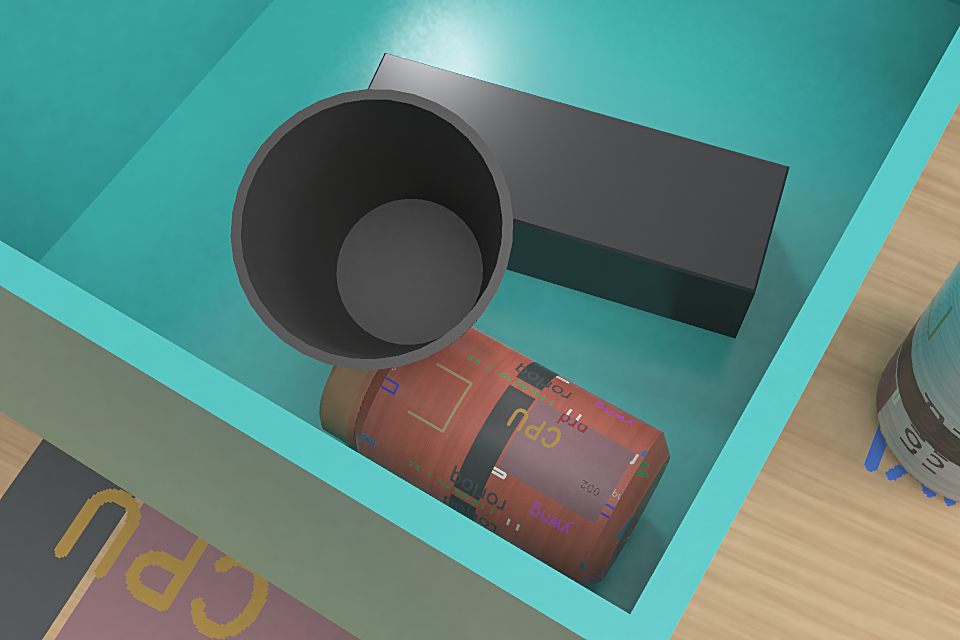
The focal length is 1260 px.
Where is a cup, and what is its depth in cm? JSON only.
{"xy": [371, 229], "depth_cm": 43.6}
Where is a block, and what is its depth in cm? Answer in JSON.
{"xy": [617, 200], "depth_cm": 49.0}
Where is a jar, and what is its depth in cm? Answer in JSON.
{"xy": [506, 448], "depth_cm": 42.1}
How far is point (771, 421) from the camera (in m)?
0.310
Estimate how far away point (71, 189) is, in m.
0.515
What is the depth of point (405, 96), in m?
0.361
